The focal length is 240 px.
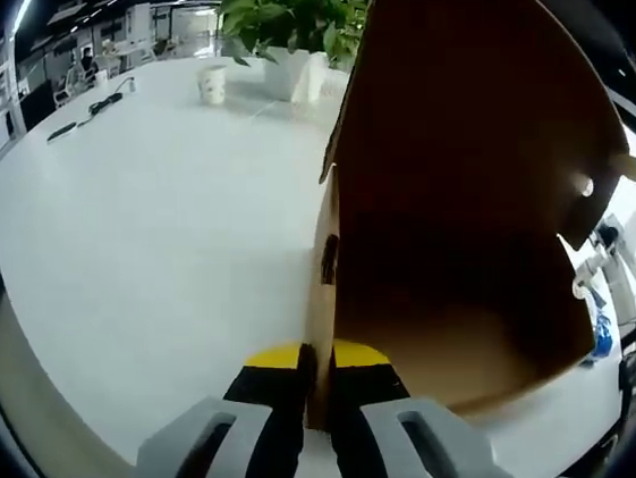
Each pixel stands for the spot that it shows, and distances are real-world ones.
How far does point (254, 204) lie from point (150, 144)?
0.798 ft

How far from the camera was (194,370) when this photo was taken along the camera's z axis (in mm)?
137

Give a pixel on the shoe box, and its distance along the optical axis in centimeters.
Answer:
[471, 201], 16.4 centimeters

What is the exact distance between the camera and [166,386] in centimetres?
12.3

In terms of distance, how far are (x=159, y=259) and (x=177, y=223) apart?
0.152 feet

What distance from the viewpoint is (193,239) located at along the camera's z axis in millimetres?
208

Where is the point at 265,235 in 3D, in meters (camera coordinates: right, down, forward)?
(-0.050, -0.003, 0.226)

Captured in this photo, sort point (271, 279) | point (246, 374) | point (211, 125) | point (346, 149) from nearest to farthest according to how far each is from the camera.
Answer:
point (246, 374) < point (346, 149) < point (271, 279) < point (211, 125)

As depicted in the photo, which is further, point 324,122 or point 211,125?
point 324,122

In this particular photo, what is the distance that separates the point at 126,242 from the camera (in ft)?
0.617

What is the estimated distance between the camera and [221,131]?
34.6cm

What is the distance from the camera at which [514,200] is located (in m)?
0.161

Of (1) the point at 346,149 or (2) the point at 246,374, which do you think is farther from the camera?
(1) the point at 346,149

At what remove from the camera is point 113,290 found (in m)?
0.155

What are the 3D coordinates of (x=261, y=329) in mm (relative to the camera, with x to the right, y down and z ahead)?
(-42, 68, 168)

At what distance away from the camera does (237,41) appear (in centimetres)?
36.1

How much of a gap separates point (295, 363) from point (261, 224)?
0.555 ft

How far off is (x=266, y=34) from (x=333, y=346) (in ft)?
1.655
